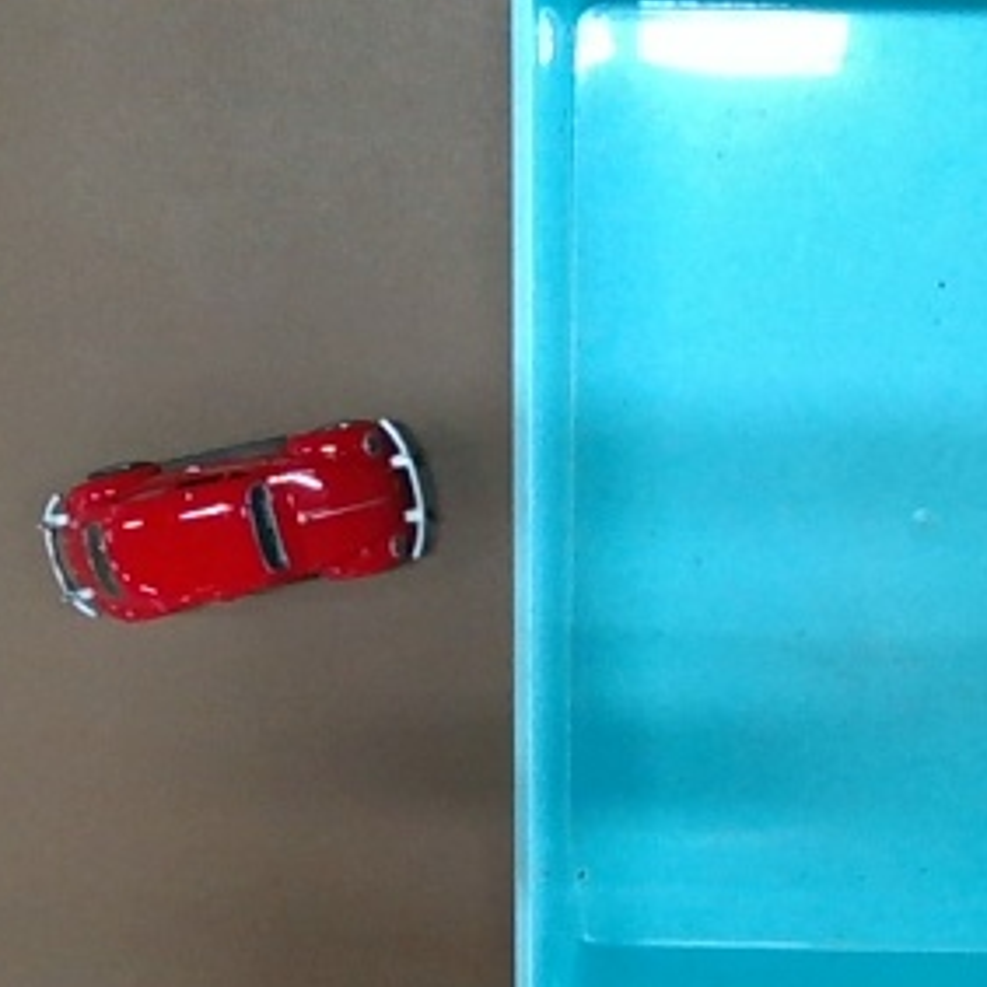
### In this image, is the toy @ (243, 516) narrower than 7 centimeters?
Yes

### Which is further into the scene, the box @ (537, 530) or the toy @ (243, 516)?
The toy

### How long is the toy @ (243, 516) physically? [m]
0.115 meters

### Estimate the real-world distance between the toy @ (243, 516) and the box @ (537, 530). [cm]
9.8 centimeters

